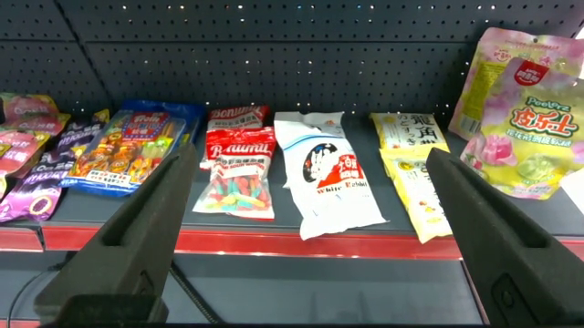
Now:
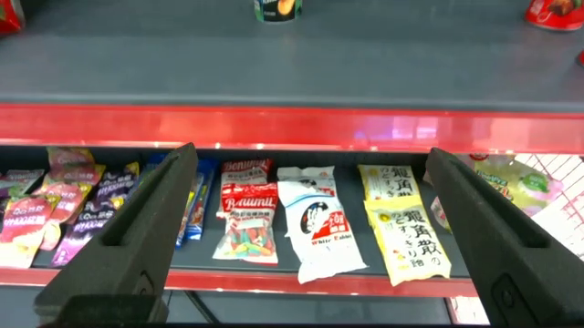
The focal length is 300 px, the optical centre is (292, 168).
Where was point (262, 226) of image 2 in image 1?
[255, 174]
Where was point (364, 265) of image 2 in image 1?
[383, 220]
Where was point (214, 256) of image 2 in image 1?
[194, 209]
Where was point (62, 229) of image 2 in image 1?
[9, 182]
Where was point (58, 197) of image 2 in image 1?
[8, 146]
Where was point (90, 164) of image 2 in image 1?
[53, 113]
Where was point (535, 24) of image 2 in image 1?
out of view
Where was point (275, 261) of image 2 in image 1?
[270, 216]
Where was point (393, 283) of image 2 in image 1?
[422, 240]
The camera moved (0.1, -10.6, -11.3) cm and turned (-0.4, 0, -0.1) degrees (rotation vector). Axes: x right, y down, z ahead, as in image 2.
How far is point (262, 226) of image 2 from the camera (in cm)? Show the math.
Match in image 1: (255, 174)
Lens distortion: small
Corrected for the turn = (255, 174) rotated by (0.4, 0, 0.1) degrees = (255, 172)
Disparity in y = 172 - 226 = -54 px
Pixels from centre = 172 - 168 = 4 px
Depth = (focal length × move down - pixels from centre × move ahead) / disparity = (300 × (-10.6) - 4 × (-11.3)) / (-54) = (-3180 - (-45.2)) / (-54) = -3134.8 / (-54) = 58.1 cm
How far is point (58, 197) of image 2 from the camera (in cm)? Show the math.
Match in image 1: (8, 146)
Lens distortion: small
Corrected for the turn = (8, 146) rotated by (0.4, 0, 0.1) degrees = (8, 143)
Disparity in y = 143 - 197 = -54 px
Pixels from centre = 143 - 168 = -25 px
Depth = (focal length × move down - pixels from centre × move ahead) / disparity = (300 × (-10.6) - (-25) × (-11.3)) / (-54) = (-3180 - 282.5) / (-54) = -3462.5 / (-54) = 64.1 cm
